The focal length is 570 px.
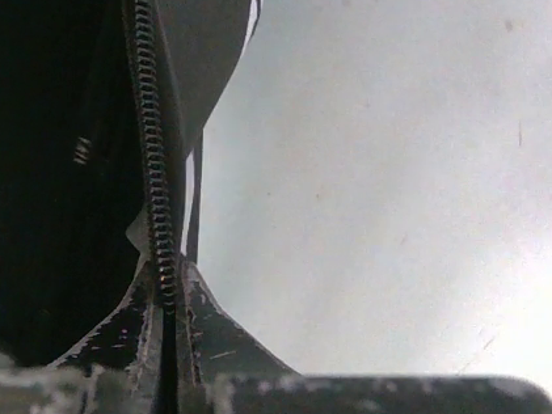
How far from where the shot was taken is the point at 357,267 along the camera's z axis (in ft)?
0.98

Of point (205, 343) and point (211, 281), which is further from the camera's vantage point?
point (211, 281)

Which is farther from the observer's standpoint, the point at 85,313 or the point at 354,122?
the point at 354,122

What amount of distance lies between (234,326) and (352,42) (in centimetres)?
24.4

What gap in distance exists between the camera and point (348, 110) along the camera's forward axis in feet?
1.01

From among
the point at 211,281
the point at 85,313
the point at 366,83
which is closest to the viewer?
the point at 85,313

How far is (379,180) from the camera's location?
1.002 ft

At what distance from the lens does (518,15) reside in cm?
32.5

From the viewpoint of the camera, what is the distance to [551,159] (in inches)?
12.58

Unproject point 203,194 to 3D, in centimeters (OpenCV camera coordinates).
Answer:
(-3.8, -0.6, 29.1)

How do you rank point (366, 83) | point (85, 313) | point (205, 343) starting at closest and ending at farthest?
1. point (205, 343)
2. point (85, 313)
3. point (366, 83)

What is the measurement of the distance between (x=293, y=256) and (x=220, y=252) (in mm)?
37

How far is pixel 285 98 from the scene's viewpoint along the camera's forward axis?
303mm

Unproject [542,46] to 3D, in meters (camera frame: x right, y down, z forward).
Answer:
(0.137, -0.085, 0.325)

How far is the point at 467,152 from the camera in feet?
1.03

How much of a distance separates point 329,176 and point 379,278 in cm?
5.8

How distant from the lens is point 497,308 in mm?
307

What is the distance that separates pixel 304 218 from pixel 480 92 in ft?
0.38

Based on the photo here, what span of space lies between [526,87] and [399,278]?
0.12 m

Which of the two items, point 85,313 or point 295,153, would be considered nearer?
point 85,313

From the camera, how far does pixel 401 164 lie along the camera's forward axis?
308 millimetres

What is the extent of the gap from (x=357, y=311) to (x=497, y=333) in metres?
0.07

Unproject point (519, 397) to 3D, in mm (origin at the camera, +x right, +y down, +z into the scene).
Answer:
(14, 12, 37)
